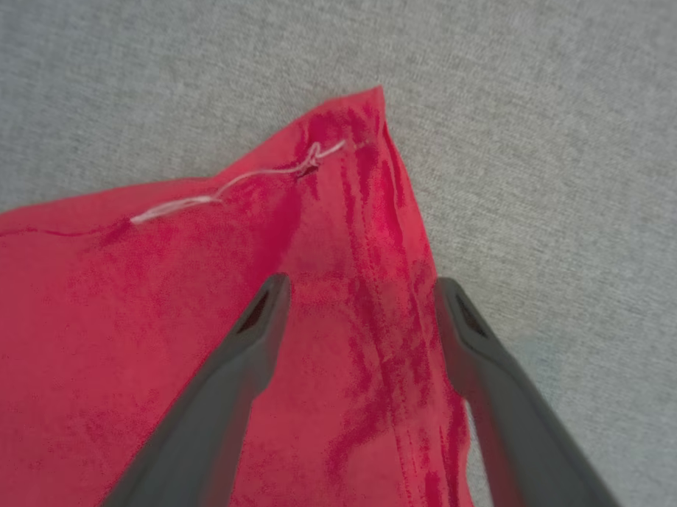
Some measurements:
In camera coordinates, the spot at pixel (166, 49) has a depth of 11.8 cm.
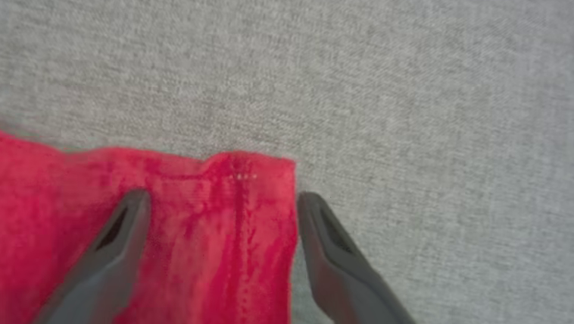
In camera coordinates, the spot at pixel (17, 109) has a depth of 8.5 cm.
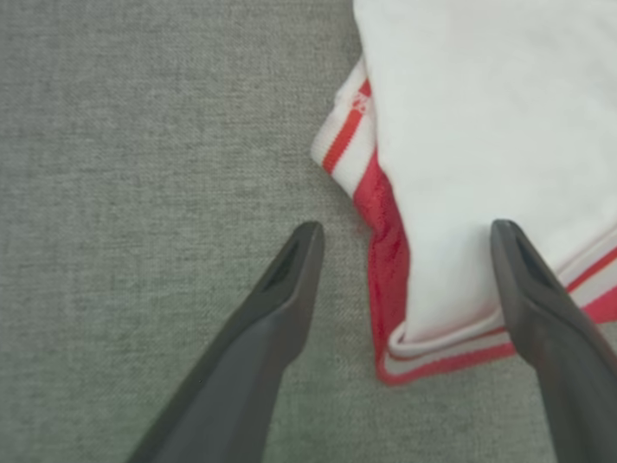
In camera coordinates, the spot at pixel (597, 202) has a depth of 10.9 cm.
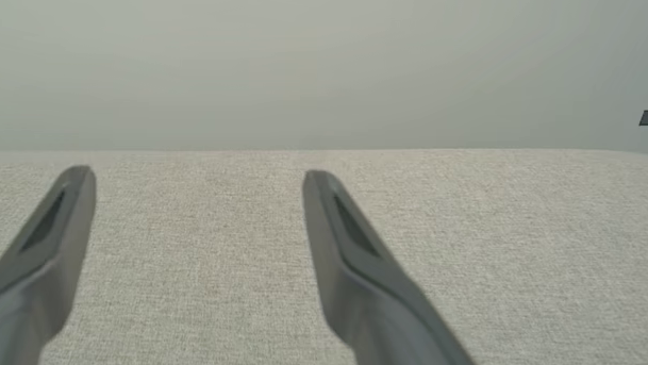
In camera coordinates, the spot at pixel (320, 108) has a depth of 66.2 cm.
